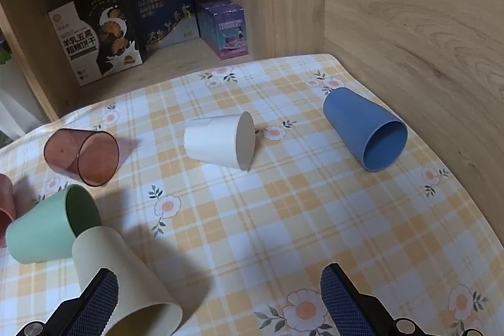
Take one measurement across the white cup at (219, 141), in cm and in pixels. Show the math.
Real size ≈ 5.4 cm
Opposite edges: (219, 116), (219, 165)
Size in pixels = 165 - 116 = 49 px
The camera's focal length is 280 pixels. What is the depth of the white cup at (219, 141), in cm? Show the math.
Distance = focal length * real size / size in pixels = 280 * 5.4 / 49 = 30.9 cm
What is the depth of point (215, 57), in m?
0.575
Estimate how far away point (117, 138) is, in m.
0.400
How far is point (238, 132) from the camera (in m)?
0.282
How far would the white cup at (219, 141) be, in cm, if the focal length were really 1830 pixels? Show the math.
Distance = focal length * real size / size in pixels = 1830 * 5.4 / 49 = 201.7 cm
